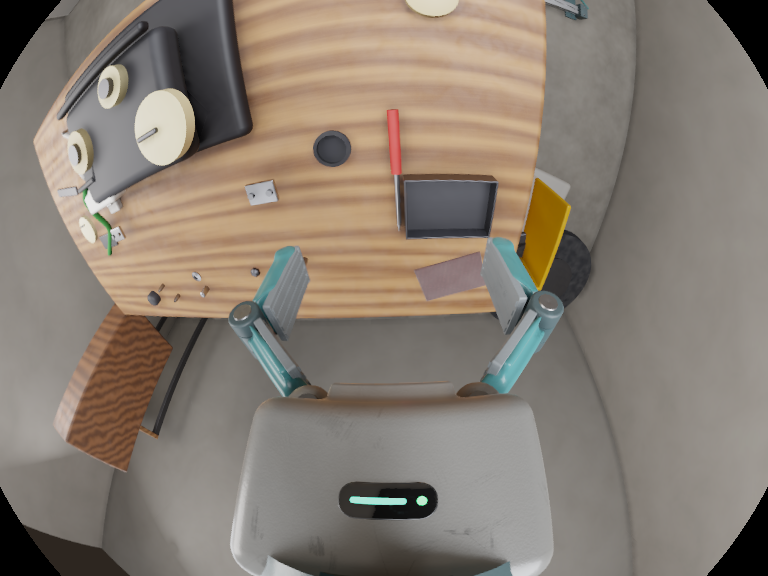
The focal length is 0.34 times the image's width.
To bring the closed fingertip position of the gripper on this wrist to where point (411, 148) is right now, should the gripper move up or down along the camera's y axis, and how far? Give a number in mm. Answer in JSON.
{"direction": "up", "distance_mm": 184}

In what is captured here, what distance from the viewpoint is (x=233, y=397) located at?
1392mm

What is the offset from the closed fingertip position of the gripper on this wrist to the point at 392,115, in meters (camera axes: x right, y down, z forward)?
(0.006, -0.210, 0.154)

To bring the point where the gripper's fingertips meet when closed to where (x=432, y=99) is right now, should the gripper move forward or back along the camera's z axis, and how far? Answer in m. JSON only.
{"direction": "forward", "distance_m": 0.148}

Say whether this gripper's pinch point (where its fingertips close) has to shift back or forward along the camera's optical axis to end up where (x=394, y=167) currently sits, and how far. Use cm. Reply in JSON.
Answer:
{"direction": "forward", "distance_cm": 20.7}

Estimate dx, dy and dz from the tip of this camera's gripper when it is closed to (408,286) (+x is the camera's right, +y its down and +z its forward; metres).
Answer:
(0.044, 0.013, 0.387)

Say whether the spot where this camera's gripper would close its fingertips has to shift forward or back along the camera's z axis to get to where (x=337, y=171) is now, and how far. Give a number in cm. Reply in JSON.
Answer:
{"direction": "forward", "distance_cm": 22.6}

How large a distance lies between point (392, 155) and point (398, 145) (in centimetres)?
1.7

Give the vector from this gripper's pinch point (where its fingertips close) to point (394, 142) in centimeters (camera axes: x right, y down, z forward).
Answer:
(0.9, -18.2, 18.1)

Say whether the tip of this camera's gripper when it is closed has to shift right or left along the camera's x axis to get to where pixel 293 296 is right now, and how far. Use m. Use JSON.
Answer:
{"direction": "left", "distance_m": 0.049}

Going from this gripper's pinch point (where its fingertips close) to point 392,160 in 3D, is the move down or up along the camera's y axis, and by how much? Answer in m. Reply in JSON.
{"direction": "up", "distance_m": 0.163}

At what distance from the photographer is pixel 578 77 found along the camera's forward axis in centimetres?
66.5

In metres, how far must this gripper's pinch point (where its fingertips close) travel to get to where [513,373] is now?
0.083

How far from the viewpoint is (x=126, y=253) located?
0.458m

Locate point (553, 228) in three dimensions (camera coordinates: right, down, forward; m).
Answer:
(0.722, -0.254, 0.929)

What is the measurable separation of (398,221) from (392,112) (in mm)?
173

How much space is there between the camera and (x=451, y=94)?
0.904 feet

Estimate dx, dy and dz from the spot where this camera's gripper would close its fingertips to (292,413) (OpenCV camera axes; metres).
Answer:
(-0.026, 0.045, -0.082)

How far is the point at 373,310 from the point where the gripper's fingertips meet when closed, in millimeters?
445
